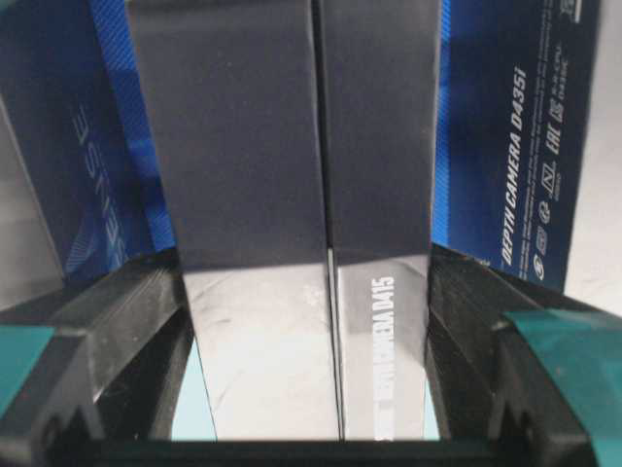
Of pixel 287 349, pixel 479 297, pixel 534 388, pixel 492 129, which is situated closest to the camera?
pixel 534 388

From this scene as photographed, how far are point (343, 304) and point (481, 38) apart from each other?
0.090 m

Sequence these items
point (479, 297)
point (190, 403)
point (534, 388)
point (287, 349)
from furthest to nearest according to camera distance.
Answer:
point (190, 403)
point (287, 349)
point (479, 297)
point (534, 388)

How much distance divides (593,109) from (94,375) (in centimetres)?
10.3

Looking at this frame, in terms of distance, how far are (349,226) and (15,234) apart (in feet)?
0.215

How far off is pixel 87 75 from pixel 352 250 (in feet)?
0.304

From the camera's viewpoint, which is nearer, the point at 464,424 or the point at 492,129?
the point at 464,424

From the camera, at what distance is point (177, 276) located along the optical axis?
0.137m

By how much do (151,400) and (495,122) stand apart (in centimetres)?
11.4

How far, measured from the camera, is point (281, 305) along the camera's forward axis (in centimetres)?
13.0

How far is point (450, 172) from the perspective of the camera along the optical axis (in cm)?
22.4

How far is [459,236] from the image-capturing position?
223 millimetres

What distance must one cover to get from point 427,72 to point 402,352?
0.063 m

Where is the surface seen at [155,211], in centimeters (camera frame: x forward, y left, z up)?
(21.9, 5.2, 0.6)

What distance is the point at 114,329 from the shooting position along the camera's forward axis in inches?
4.12

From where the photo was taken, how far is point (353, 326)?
13.5 centimetres

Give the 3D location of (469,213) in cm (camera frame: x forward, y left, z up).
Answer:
(20.6, -5.6, 0.5)

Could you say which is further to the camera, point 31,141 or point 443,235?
point 443,235

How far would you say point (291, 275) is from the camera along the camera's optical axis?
12.7 cm

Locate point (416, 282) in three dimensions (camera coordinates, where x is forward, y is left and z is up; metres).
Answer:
(0.131, -0.024, -0.011)

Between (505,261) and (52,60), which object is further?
(505,261)

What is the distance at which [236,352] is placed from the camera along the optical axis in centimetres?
13.5

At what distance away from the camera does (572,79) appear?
0.124 meters
